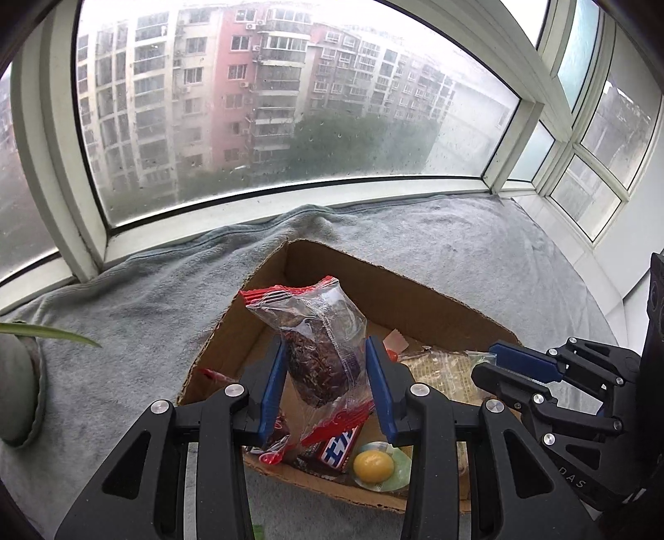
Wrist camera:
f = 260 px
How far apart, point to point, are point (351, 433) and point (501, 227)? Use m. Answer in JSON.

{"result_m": 0.53}

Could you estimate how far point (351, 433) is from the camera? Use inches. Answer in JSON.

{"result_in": 6}

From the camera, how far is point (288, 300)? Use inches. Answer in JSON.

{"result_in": 4}

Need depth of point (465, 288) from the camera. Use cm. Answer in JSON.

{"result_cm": 31}

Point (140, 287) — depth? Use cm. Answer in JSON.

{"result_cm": 21}

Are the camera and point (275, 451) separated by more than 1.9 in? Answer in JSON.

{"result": true}

